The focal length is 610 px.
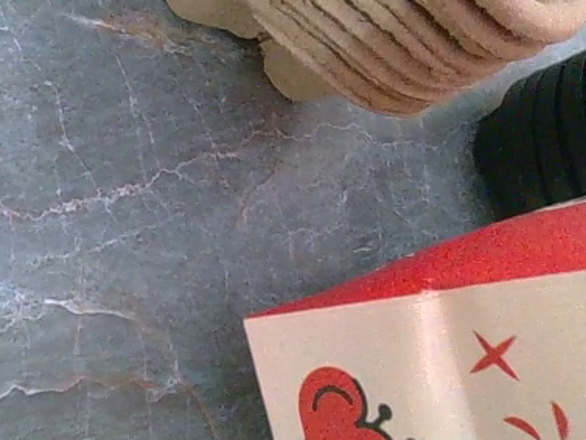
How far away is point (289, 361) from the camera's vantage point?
0.140 metres

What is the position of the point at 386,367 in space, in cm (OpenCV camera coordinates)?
(1.8, 3.0, 12.3)

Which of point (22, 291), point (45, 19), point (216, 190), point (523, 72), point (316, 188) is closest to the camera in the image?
point (22, 291)

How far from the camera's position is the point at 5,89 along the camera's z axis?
0.489 ft

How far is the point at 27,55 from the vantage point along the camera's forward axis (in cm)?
15.5

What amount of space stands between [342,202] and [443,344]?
103 mm

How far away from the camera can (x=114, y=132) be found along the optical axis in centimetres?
16.6

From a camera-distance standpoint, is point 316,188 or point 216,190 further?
point 316,188

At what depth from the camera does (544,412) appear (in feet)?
0.362

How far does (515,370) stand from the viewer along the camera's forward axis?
0.369 ft

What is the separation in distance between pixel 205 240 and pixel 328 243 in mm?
49

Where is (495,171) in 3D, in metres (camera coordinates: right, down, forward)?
(0.083, -0.019, 0.263)

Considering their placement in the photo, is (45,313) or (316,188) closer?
(45,313)

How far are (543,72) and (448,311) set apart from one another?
17.7cm

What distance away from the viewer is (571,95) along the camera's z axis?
238mm

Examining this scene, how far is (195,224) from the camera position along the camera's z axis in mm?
176

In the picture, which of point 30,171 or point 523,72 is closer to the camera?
point 30,171

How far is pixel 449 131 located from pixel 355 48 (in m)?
0.128

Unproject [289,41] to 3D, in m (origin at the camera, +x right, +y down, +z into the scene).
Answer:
(-0.001, -0.044, 0.155)

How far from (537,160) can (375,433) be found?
0.154 metres

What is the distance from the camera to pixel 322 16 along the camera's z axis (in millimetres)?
145

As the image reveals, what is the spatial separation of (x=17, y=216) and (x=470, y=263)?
4.10 inches

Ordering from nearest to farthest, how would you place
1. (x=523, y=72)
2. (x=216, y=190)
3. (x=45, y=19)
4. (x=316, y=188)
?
(x=45, y=19), (x=216, y=190), (x=316, y=188), (x=523, y=72)
